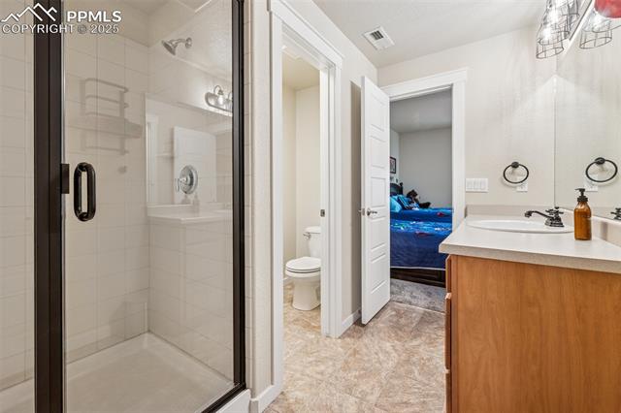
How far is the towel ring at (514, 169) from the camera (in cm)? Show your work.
Edges: (502, 173), (529, 173)
True size ≈ 21.5 cm
Size in the image = 529 - 502 = 27 px
Focal length ≈ 260 px
Distance = focal length * true size / size in the image = 260 * 21.5 / 27 = 207.0 cm
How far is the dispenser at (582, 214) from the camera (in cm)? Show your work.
Edges: (582, 187), (582, 240)
True size ≈ 22.9 cm
Size in the image = 240 - 187 = 53 px
Distance = focal length * true size / size in the image = 260 * 22.9 / 53 = 112.3 cm
